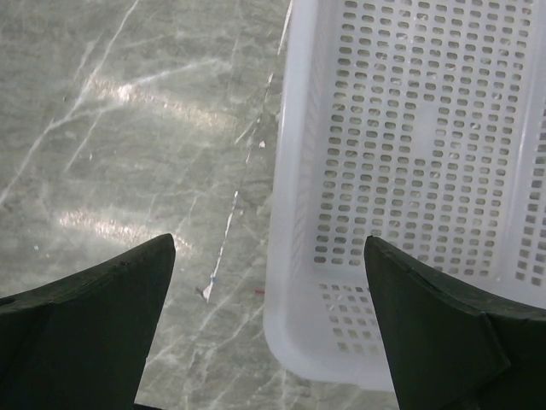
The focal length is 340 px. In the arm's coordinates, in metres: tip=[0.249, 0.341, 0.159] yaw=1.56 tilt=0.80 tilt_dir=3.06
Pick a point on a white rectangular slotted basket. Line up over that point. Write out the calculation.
White rectangular slotted basket: pixel (412, 132)
Spot straight below the gripper: (265, 230)
Gap right in the image ≈ 0.131 m
Gap up in the image ≈ 0.070 m
Image right, in the arm's axes = (cos(yaw), sin(yaw)) = (cos(1.56), sin(1.56)) = (0.011, 1.000)
Image up, in the arm's axes = (-sin(yaw), cos(yaw)) = (-1.000, 0.011)
Move = gap right * image right + gap up * image up = 0.131 * (0.011, 1.000) + 0.070 * (-1.000, 0.011) = (-0.069, 0.132) m
New position = tip + move = (0.249, 0.341) + (-0.069, 0.132) = (0.180, 0.473) m
Distance to move = sqrt((-0.069)^2 + 0.132^2) = 0.149 m
Lined up before moving (within 0.02 m)? 0.149 >= 0.02, so no
